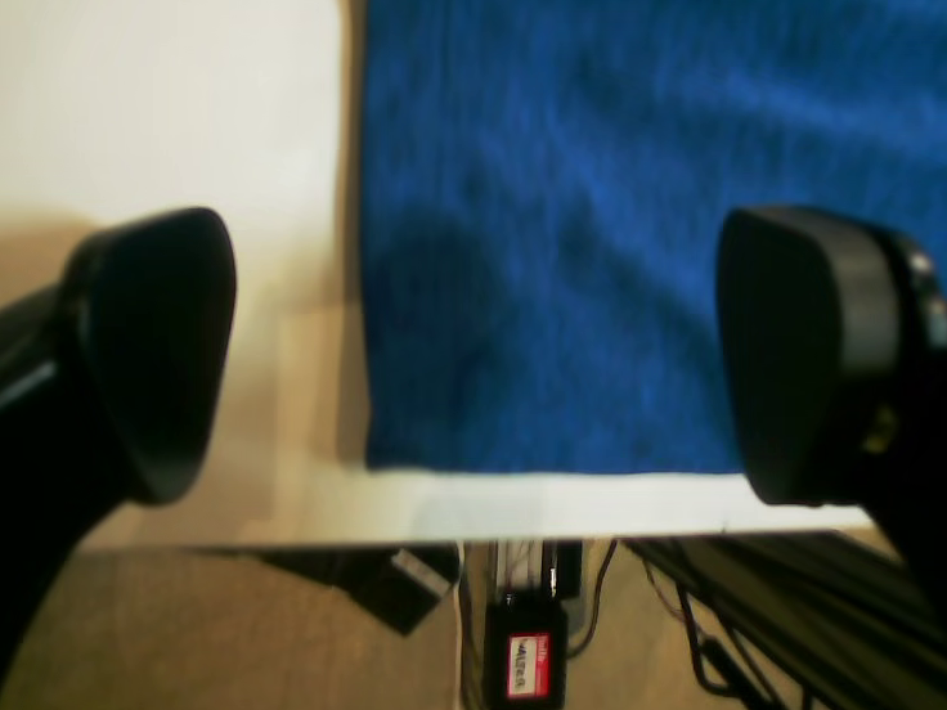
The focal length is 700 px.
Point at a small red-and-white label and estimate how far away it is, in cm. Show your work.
Location: (530, 645)
Endpoints: (528, 634), (528, 697)
Apparent size = 697 - 634 = 63 px
Real size: about 7.4 cm
Distance = focal length * real size / apparent size = 700 * 7.4 / 63 = 82.2 cm
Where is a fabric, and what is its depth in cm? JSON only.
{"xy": [930, 27], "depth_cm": 17.3}
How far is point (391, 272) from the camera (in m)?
0.146
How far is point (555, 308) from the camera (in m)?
0.156
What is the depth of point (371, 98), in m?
0.144
